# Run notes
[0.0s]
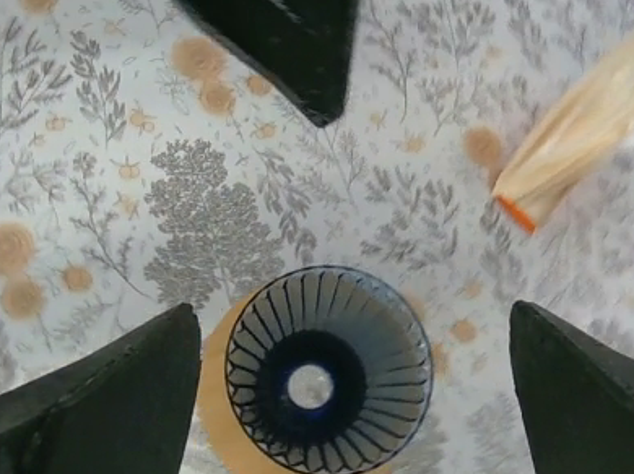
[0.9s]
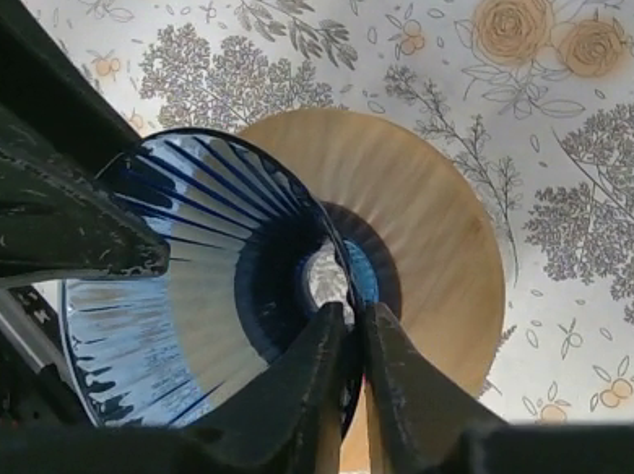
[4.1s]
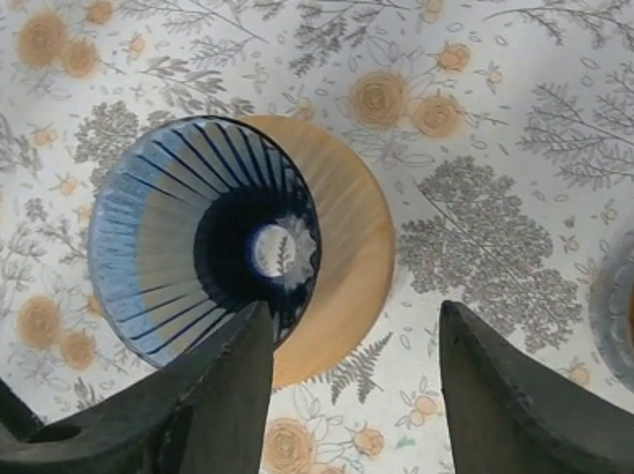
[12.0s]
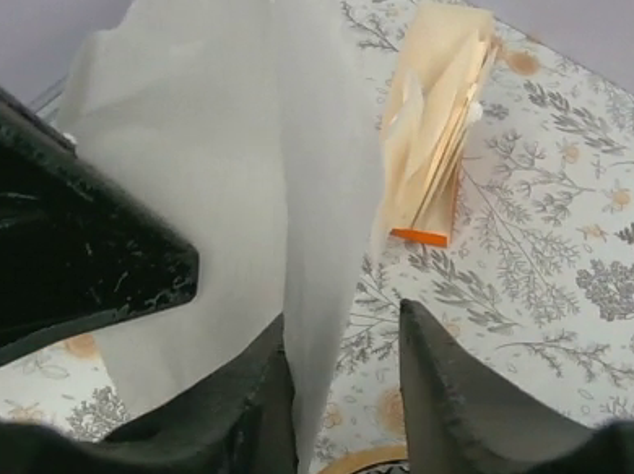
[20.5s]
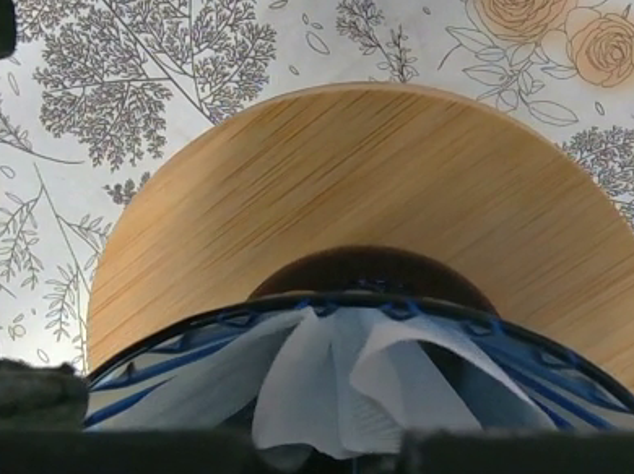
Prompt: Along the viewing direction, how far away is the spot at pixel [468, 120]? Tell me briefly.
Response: 0.111 metres or so.

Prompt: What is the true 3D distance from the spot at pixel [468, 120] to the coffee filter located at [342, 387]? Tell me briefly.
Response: Looks like 0.055 metres.

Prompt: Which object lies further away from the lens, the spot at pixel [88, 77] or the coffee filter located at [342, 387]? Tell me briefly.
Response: The spot at pixel [88, 77] is more distant.

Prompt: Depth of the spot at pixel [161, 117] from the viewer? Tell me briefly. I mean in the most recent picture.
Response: The camera is 0.270 metres from the spot at pixel [161, 117].

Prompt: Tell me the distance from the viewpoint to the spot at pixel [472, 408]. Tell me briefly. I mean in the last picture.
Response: About 0.079 metres.

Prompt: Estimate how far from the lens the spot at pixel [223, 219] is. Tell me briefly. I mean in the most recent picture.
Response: The camera is 0.124 metres from the spot at pixel [223, 219].

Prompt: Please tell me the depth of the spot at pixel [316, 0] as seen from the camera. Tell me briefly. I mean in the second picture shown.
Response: It's roughly 0.358 metres from the lens.

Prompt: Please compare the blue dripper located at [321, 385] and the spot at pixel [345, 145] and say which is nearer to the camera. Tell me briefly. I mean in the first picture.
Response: Should be the blue dripper located at [321, 385].

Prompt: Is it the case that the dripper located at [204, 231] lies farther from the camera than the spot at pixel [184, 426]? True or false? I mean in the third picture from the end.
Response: True.

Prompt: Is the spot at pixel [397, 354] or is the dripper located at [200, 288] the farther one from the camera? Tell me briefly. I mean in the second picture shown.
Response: The more distant is the dripper located at [200, 288].

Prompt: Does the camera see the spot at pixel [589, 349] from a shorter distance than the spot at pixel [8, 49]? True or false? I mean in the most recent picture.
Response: False.

